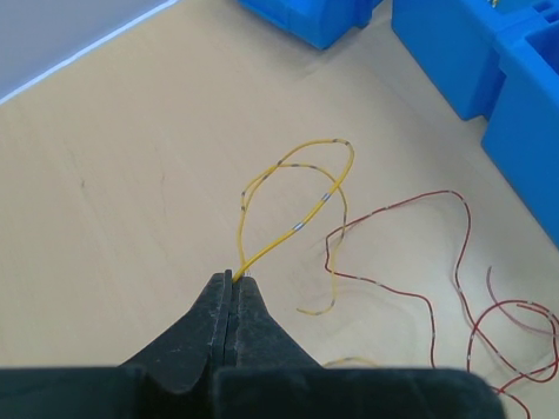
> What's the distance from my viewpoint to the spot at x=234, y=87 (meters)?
0.451
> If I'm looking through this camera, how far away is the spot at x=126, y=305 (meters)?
0.362
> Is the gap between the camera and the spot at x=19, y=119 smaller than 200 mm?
no
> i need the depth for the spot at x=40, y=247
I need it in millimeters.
398
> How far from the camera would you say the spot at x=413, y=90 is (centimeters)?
42.2
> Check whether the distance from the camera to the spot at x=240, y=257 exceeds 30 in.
no
